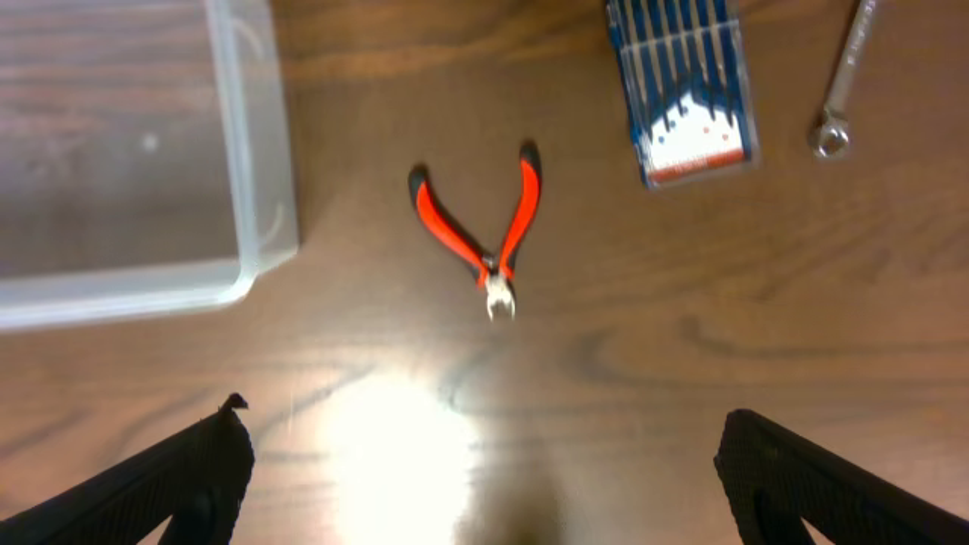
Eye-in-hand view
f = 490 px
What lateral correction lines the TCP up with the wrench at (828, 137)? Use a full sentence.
The side-to-side move that centers the gripper on the wrench at (828, 137) is 225 millimetres right.

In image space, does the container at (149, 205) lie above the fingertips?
Yes.

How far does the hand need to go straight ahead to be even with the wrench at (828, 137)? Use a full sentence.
The axial distance from the jaws to the wrench at (828, 137) is 253 millimetres.

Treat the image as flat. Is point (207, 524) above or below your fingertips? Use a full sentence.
In the image, point (207, 524) is below the fingertips.

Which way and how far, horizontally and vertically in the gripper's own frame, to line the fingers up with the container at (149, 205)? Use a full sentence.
Aligning the claw with the container at (149, 205) in the gripper frame takes 213 millimetres left and 20 millimetres down.

